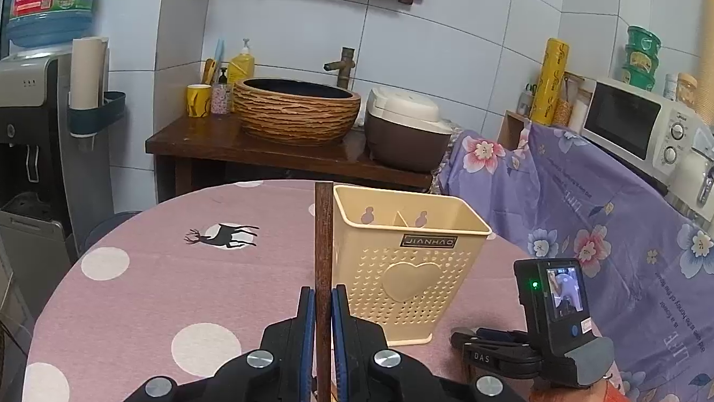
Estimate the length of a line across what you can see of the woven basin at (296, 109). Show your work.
Actual size ~ 35.5 cm
Edge pixels: (231, 105), (355, 119)
Apparent size = sqrt((355 - 231)**2 + (119 - 105)**2) = 125 px
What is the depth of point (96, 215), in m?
0.825
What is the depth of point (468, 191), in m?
0.842
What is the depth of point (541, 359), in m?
0.196
